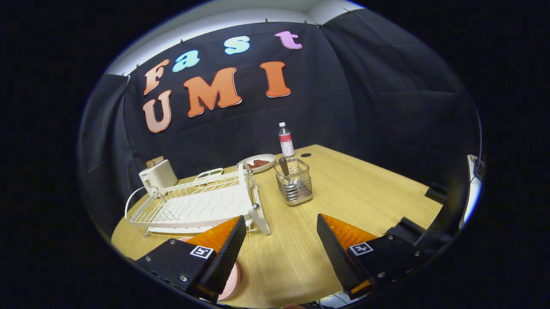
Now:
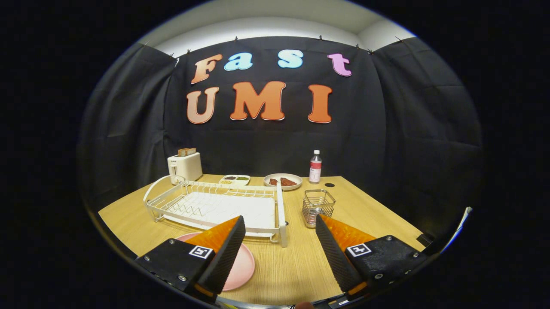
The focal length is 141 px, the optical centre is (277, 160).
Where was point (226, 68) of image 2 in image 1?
[174, 69]
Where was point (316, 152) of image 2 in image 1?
[281, 124]
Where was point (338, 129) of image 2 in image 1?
[301, 99]
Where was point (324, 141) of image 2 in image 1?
[288, 113]
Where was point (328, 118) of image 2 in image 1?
[288, 90]
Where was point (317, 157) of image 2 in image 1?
[284, 129]
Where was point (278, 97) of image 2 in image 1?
[231, 82]
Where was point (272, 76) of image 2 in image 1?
[221, 64]
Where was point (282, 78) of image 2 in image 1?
[231, 64]
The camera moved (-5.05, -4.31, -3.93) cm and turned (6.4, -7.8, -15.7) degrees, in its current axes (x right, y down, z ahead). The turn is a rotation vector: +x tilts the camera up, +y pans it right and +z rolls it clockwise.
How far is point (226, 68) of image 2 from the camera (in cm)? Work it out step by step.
In image 1: (174, 69)
Lens distortion: too large to triangulate
Estimated depth ≈ 77.7 cm
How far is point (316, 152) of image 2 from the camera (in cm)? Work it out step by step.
In image 1: (281, 124)
Lens distortion: too large to triangulate
Estimated depth ≈ 71.1 cm
